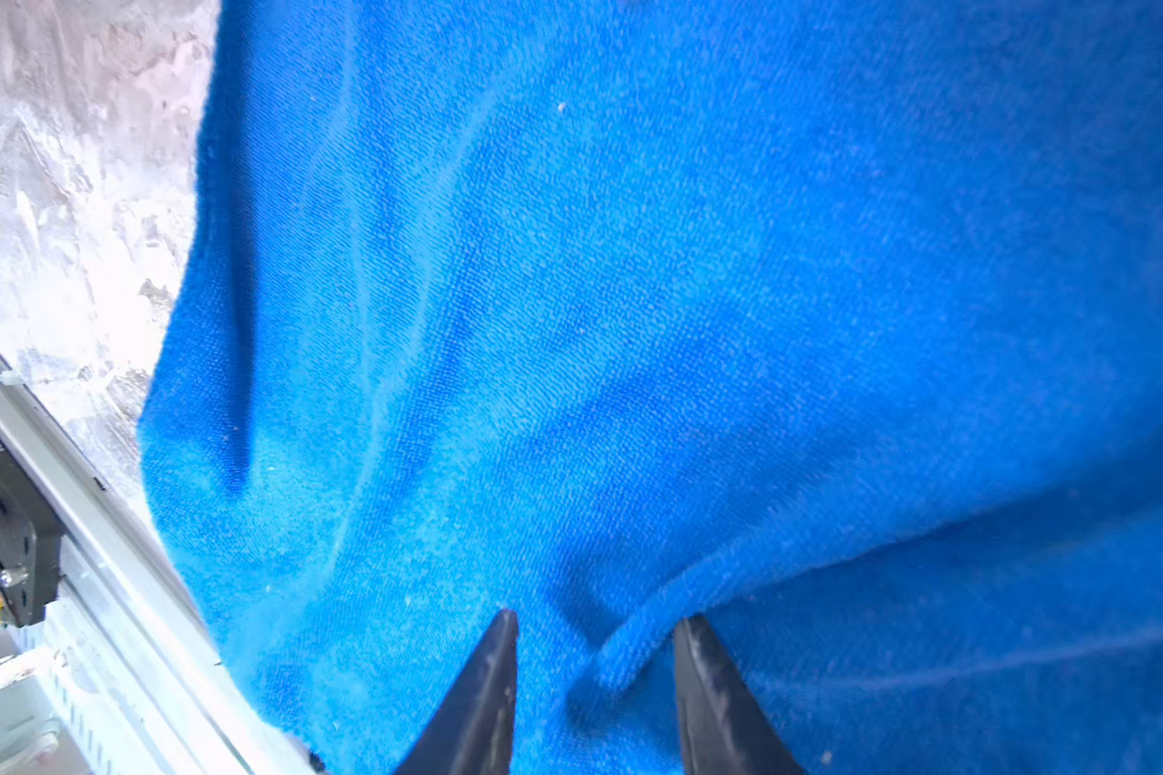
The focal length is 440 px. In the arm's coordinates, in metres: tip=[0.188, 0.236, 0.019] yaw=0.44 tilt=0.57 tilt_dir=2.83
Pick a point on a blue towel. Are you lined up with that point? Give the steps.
Blue towel: at (749, 310)
Spot straight below the gripper: (607, 614)
Offset right in the image ≈ 0.029 m
Offset up in the image ≈ 0.065 m
Image right, in the arm's axes = (cos(yaw), sin(yaw)) = (cos(0.44), sin(0.44)) = (0.905, 0.426)
Image up, in the arm's axes = (-sin(yaw), cos(yaw)) = (-0.426, 0.905)
Move = offset right * image right + offset up * image up = 0.029 * (0.905, 0.426) + 0.065 * (-0.426, 0.905) = (-0.001, 0.071) m
Goal = tip + move = (0.188, 0.236) + (-0.001, 0.071) = (0.187, 0.307) m
Length of the move = sqrt((-0.001)^2 + 0.071^2) = 0.071 m
Lined up (within 0.02 m)? 0.071 >= 0.02, so no
